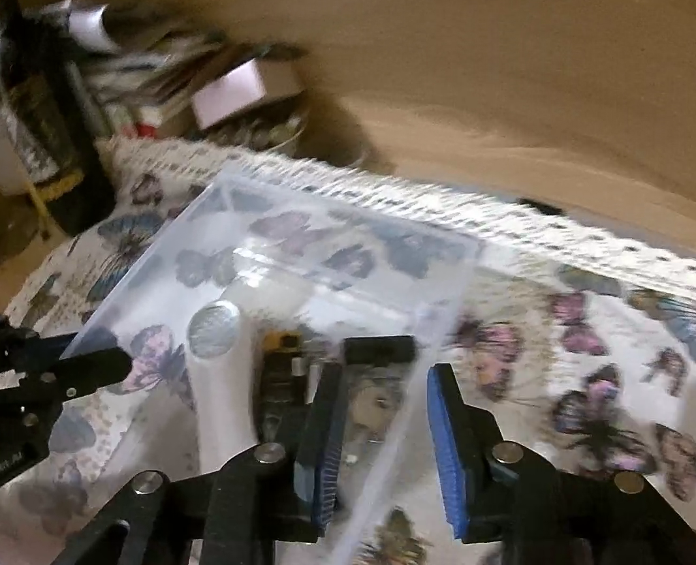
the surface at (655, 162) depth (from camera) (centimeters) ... 26.6
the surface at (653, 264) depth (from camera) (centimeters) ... 25.0
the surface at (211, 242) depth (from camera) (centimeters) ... 30.0
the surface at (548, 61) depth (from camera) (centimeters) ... 25.3
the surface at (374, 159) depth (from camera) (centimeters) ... 38.6
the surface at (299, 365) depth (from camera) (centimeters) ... 22.1
